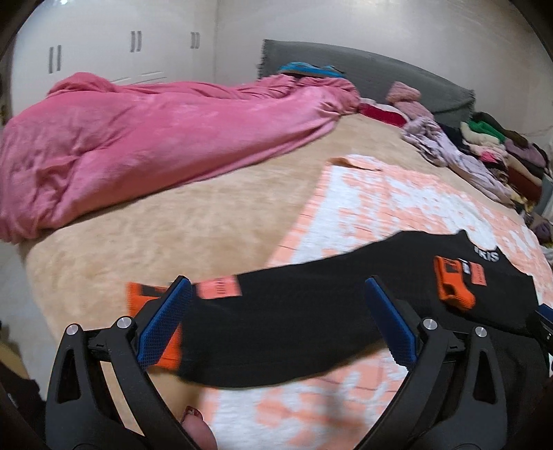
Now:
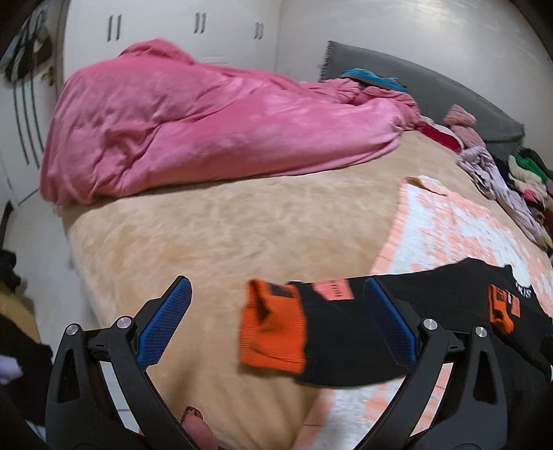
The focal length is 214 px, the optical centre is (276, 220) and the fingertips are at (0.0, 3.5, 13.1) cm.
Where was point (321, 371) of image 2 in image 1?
[203, 370]
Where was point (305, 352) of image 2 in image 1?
[179, 349]
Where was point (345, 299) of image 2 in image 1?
[229, 296]
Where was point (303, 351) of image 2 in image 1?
[177, 348]
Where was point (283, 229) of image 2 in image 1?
[182, 234]
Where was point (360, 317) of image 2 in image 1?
[243, 314]
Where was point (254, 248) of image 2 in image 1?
[152, 256]
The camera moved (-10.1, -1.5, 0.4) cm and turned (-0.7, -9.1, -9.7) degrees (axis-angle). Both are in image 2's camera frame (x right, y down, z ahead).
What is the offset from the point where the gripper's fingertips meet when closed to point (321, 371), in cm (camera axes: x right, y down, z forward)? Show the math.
In image 1: (203, 370)
Lens distortion: too large to triangulate
Depth by eye ~ 14.3 cm
Right of the camera ~ 3.8 cm
Down from the camera ~ 12.7 cm
Offset = (right, down, depth) - fingertips = (3.8, 12.7, 14.3) - (0.0, 3.5, 13.1) = (3.8, 9.2, 1.2) cm
Between the fingers? no
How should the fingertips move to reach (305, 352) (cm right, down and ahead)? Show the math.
In image 1: (179, 349)
Lens distortion: too large to triangulate
Depth by eye ~ 15.3 cm
Right of the camera ~ 2.4 cm
Down from the camera ~ 11.0 cm
Offset = (right, down, depth) - fingertips = (2.4, 11.0, 15.3) - (0.0, 3.5, 13.1) = (2.4, 7.5, 2.2) cm
Between the fingers? no
